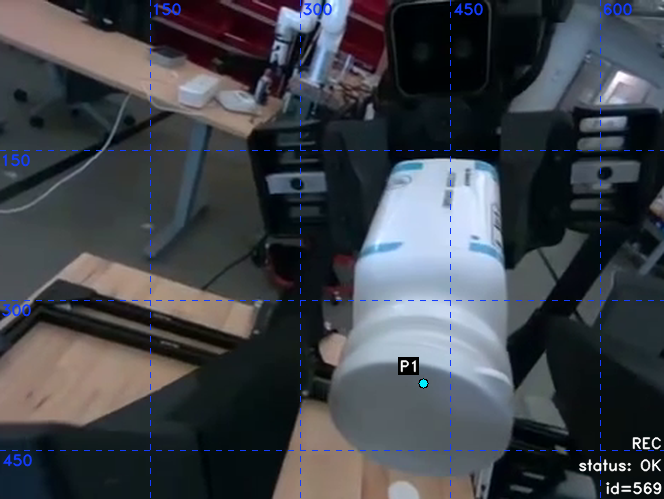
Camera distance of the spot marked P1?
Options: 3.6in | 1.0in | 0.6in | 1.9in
3.6in
